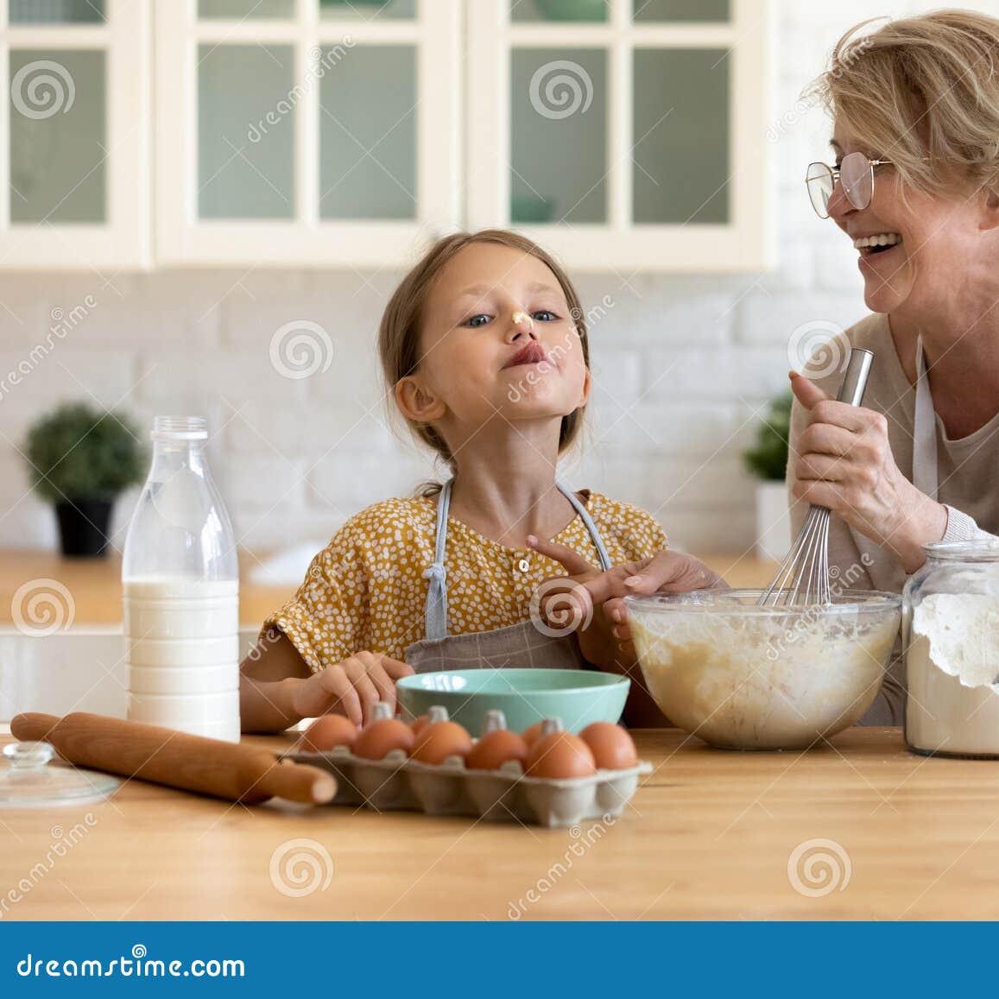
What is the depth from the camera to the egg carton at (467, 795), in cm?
260.0
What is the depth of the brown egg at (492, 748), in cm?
258.4
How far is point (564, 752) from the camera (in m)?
2.563
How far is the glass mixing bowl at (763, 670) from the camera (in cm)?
285.0
